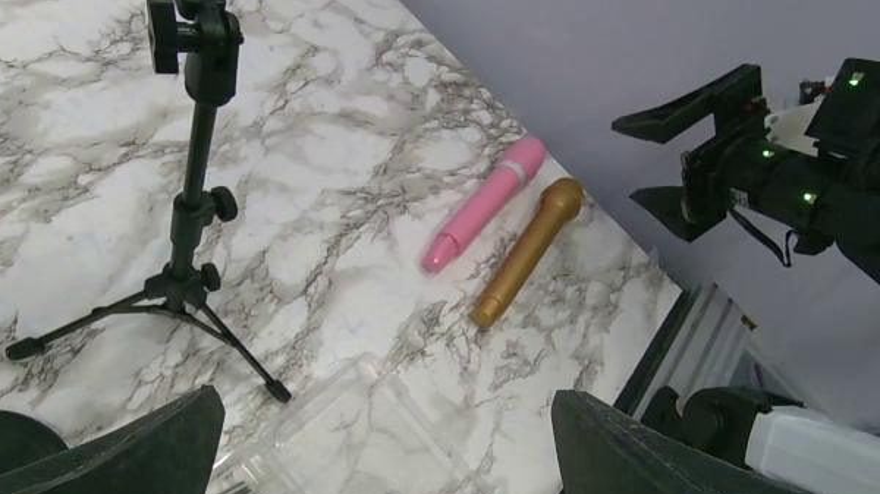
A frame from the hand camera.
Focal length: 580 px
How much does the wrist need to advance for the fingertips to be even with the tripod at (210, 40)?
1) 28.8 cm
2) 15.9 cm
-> 2
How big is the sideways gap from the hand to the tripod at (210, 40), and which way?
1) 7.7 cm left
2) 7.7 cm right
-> 1
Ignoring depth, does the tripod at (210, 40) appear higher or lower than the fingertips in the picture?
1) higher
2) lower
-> 1
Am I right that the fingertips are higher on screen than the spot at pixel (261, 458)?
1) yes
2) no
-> 1
